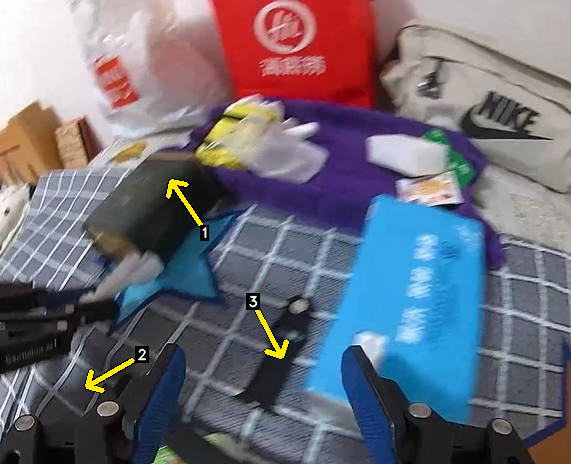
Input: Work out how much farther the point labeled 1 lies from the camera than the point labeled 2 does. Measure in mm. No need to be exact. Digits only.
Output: 81
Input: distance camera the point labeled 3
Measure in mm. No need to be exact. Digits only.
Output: 198
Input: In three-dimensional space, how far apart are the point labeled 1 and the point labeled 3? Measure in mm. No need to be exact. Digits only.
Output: 183
